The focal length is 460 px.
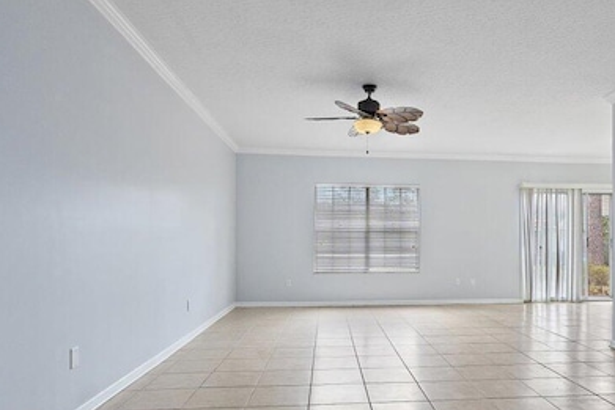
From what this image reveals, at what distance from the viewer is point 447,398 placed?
2975mm

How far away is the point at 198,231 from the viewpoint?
18.8ft

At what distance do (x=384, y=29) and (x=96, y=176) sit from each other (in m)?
2.25

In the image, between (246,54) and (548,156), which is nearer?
(246,54)

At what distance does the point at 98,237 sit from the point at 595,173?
27.3ft

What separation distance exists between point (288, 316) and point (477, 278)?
3511 mm

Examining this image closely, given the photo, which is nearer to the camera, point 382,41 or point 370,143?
point 382,41

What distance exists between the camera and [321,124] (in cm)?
632

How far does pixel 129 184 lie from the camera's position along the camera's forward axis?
12.4 feet

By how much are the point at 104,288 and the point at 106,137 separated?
1022 mm

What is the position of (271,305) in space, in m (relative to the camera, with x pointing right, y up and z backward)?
(-0.57, -1.72, -7.89)

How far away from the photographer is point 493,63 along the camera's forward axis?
3.97 meters

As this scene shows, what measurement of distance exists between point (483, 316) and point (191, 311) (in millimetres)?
4050

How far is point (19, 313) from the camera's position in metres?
2.44

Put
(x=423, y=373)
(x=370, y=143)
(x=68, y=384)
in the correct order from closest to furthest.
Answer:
(x=68, y=384), (x=423, y=373), (x=370, y=143)

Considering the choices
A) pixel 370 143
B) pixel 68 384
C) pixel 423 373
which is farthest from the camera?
pixel 370 143

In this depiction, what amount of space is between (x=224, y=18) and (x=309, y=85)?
1.44m

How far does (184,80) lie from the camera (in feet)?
15.9

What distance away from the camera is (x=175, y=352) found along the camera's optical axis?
4.67m

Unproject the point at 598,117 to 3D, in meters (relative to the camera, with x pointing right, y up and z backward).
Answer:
(3.67, 1.12, -5.35)

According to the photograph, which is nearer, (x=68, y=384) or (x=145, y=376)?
(x=68, y=384)

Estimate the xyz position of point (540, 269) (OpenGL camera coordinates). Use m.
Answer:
(4.28, -1.18, -7.80)

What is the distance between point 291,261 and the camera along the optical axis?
314 inches
